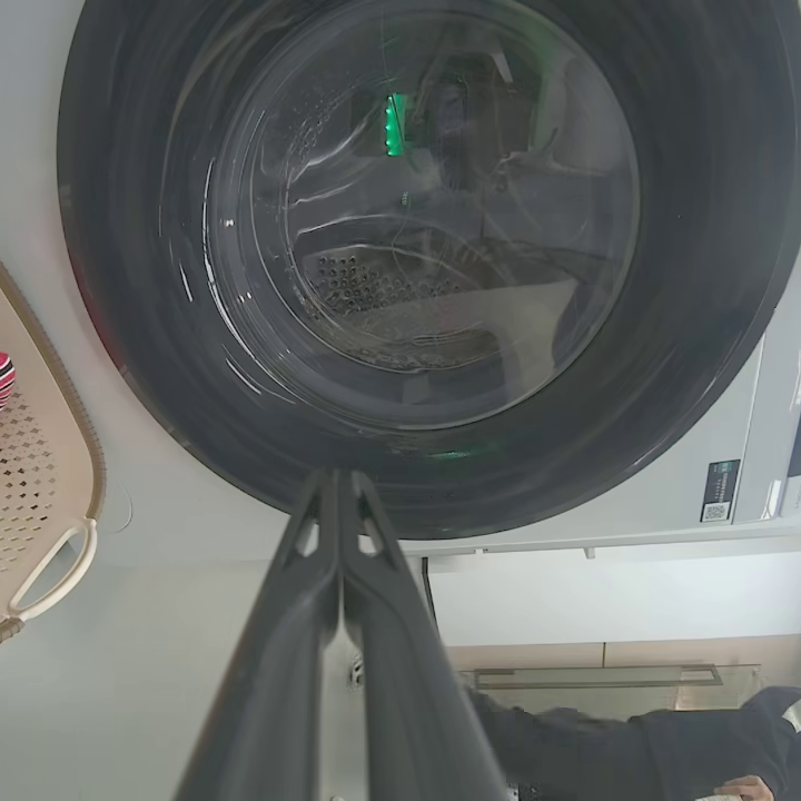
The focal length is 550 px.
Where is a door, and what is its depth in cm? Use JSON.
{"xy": [150, 279], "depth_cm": 33.9}
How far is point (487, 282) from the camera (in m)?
0.365
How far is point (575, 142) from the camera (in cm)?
31.1
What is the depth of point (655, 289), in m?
0.327
